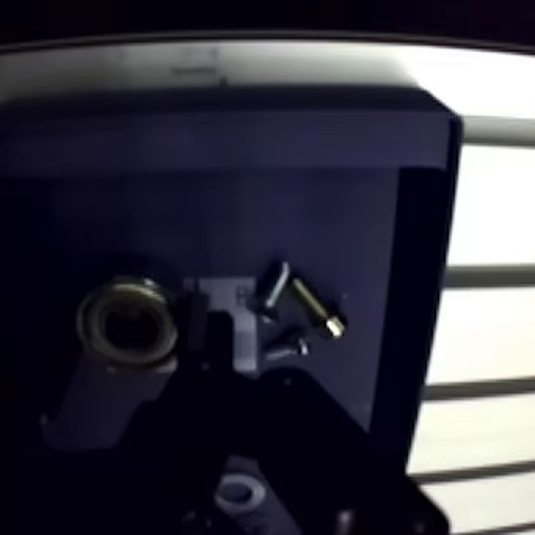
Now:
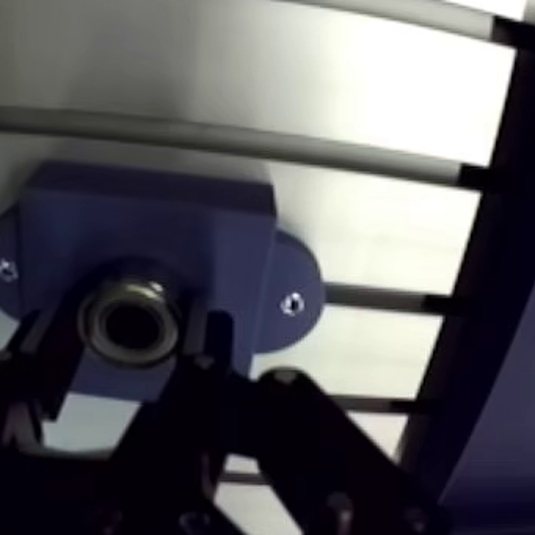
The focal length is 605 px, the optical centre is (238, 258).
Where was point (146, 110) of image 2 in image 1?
out of view
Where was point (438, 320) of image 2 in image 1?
hidden
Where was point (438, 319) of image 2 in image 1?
hidden
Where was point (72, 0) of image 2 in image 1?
out of view
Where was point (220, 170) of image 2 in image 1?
out of view
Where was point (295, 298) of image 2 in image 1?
out of view
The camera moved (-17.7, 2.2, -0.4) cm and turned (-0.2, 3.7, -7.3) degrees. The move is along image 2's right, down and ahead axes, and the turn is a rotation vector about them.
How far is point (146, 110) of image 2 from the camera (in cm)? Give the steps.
Same point in image 1: out of view, so can't triangulate
Depth by eye ~ 17.8 cm
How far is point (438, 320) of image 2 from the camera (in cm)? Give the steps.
Same point in image 1: hidden, so can't triangulate
Depth by eye ~ 21.4 cm
